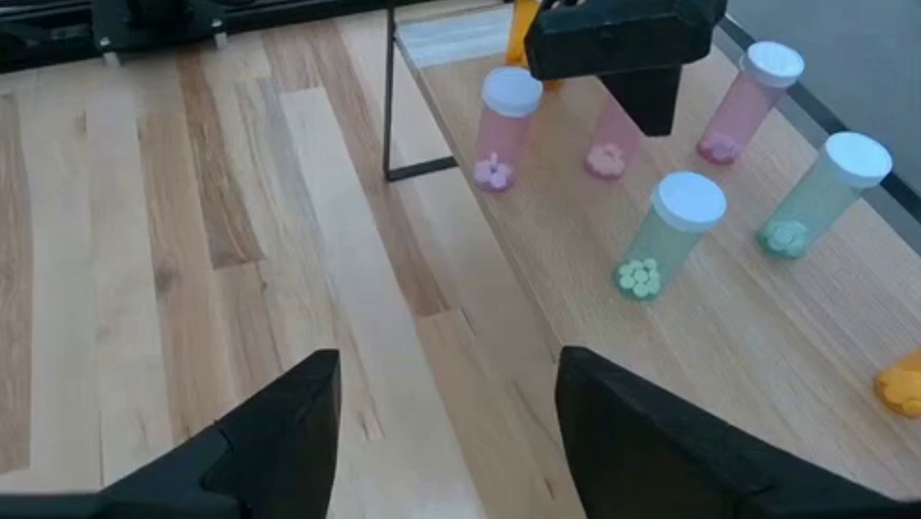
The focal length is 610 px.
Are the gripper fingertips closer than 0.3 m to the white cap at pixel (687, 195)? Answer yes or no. Yes.
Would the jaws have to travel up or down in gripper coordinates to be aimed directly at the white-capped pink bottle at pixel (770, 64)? Up.
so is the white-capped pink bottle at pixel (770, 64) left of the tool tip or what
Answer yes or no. No.
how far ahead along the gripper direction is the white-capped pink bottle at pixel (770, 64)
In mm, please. 208 mm.
